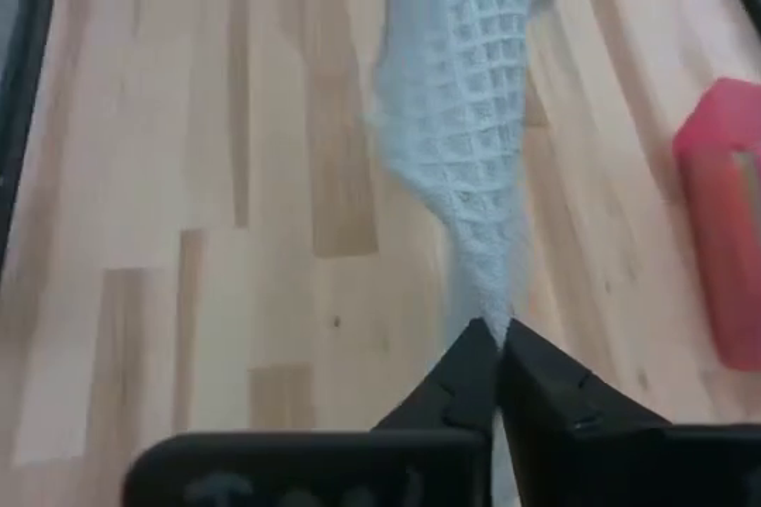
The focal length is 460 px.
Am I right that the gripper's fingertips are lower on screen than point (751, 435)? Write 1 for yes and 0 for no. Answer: 0.
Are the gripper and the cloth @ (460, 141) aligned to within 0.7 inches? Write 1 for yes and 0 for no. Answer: 0
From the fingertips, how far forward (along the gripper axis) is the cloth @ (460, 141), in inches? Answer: Estimated 0.7 inches.
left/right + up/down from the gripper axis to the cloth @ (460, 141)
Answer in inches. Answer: The gripper should go 0.3 inches to the left and 1.7 inches up.
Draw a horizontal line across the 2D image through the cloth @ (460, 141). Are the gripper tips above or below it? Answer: The gripper tips appear below the cloth @ (460, 141) in the 2D image.
